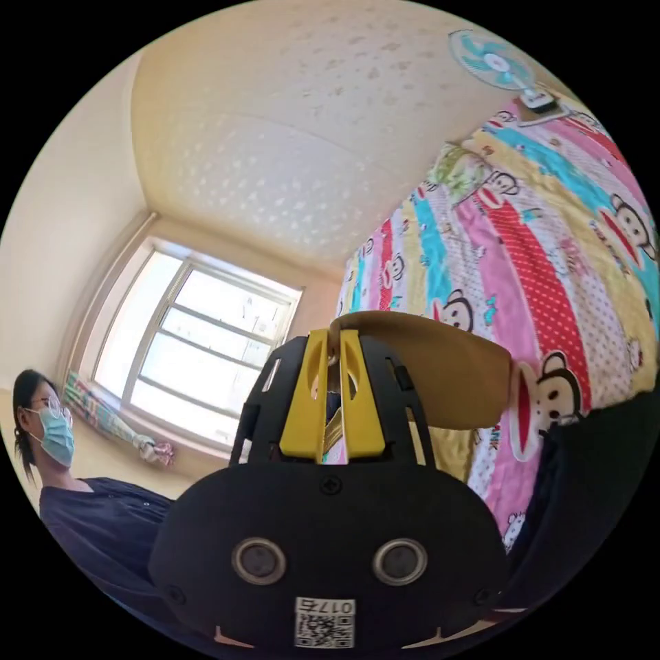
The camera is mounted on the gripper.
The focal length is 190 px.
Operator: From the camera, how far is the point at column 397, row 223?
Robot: 0.962 m
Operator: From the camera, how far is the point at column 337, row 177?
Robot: 0.960 m
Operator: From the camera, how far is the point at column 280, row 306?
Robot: 2.072 m
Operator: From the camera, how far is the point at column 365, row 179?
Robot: 0.924 m
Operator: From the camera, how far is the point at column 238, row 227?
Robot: 1.569 m
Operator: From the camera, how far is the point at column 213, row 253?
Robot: 1.694 m
